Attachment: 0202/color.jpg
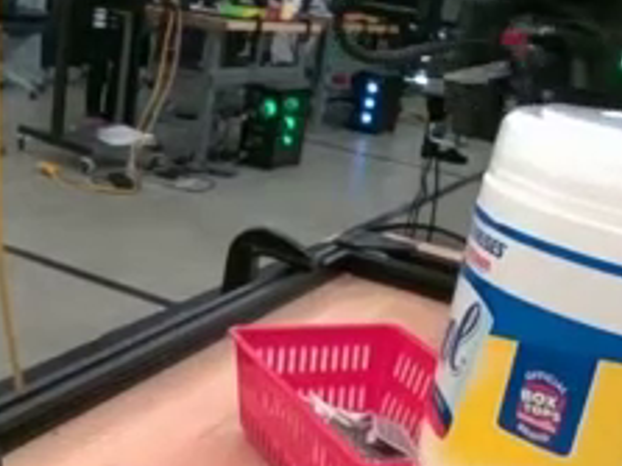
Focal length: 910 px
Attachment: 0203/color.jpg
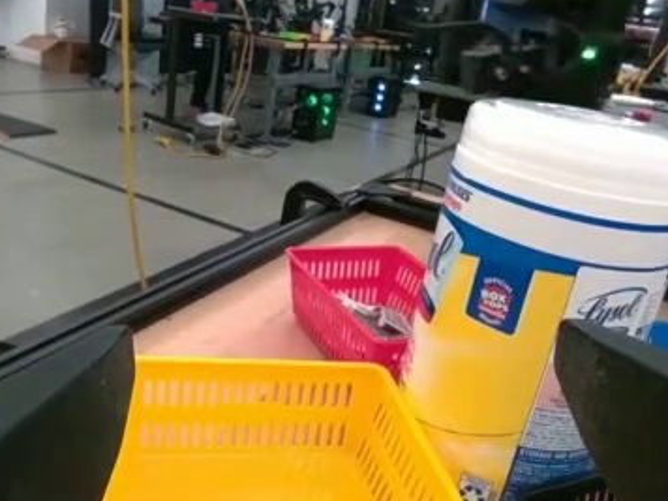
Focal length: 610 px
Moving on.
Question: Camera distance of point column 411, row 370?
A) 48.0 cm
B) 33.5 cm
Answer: B

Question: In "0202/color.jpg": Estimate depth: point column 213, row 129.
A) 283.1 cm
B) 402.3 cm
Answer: B

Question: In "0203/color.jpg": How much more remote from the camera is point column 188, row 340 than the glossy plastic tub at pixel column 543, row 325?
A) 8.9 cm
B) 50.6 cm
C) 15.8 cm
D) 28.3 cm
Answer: C

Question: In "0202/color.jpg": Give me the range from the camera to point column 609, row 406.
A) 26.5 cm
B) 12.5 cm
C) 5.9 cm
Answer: A

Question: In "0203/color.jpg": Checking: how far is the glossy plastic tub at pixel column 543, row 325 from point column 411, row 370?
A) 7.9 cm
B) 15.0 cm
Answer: A

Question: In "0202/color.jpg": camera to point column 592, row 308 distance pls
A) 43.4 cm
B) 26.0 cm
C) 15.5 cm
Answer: B

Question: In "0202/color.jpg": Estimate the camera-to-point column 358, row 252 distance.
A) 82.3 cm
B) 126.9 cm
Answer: A

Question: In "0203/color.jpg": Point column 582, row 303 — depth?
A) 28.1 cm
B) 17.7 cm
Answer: A

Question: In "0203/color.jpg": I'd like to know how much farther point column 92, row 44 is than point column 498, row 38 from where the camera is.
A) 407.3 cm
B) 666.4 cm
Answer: A

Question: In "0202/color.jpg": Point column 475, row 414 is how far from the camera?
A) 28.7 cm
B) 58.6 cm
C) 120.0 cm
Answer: A

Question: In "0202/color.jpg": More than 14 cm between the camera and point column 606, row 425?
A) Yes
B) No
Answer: A

